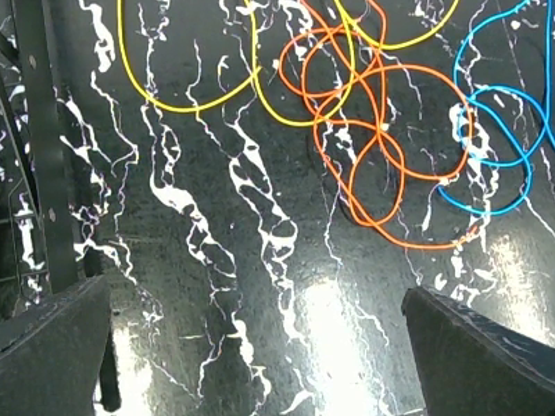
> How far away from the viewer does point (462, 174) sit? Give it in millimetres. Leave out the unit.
392
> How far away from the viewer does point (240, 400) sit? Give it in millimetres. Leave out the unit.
347
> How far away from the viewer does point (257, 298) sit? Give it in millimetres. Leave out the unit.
360
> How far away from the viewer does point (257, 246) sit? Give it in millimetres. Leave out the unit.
368
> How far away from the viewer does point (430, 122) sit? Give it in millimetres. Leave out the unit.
397
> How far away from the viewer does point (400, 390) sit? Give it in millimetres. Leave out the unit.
358
